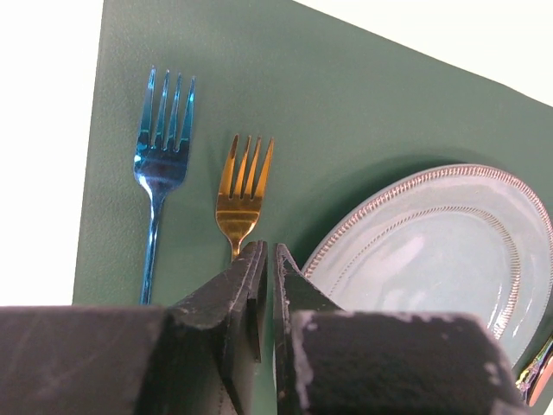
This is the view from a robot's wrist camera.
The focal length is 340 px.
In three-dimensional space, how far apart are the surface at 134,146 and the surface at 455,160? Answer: 7.4 inches
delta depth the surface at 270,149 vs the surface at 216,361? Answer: 4.8 inches
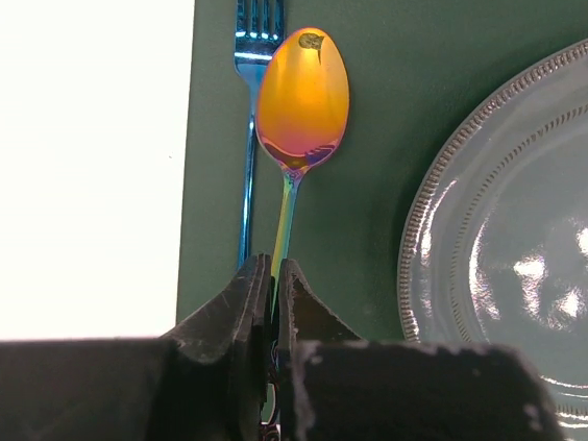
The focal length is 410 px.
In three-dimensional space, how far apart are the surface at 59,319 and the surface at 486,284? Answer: 9.7 inches
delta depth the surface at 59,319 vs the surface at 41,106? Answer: 1.3 inches
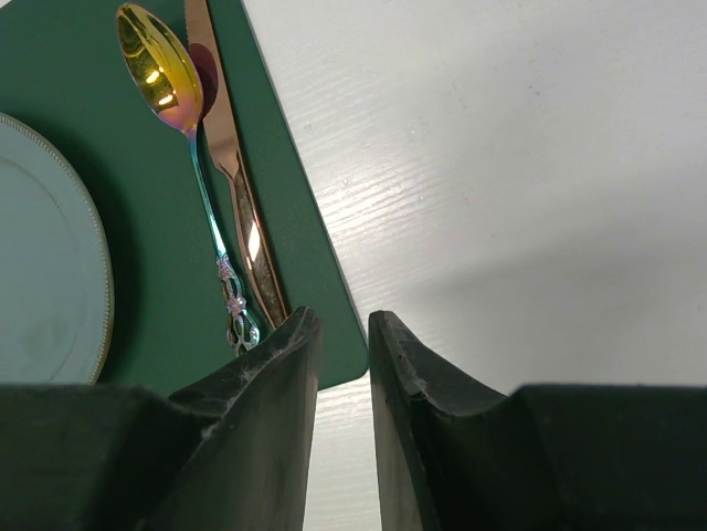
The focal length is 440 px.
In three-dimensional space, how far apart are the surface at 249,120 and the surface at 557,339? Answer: 8.0 inches
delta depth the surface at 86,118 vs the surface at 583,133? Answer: 2.6 inches
